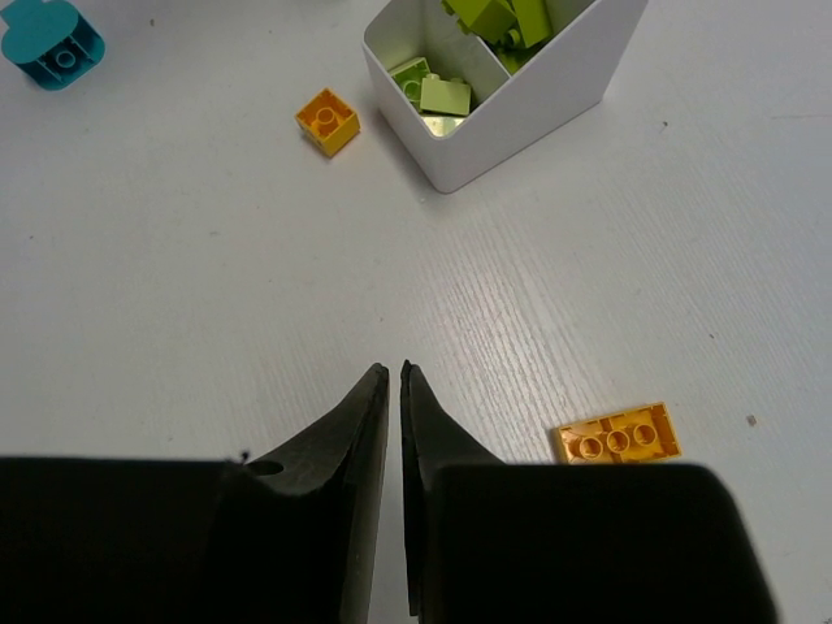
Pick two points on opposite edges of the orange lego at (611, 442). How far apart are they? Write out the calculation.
Actual size ~ 6.7 cm
Opposite edges: (559, 455), (672, 428)
Size in the image = sqrt((672 - 559)**2 + (455 - 428)**2) = 116 px
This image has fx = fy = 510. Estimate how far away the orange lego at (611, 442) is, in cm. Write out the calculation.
Distance from the camera = focal length * actual size / size in the image = 510 * 6.7 / 116 = 29.5 cm
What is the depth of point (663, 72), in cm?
36.6
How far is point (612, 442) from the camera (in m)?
0.30
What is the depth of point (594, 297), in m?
0.33
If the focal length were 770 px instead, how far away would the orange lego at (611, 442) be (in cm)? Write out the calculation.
Distance from the camera = focal length * actual size / size in the image = 770 * 6.7 / 116 = 44.5 cm
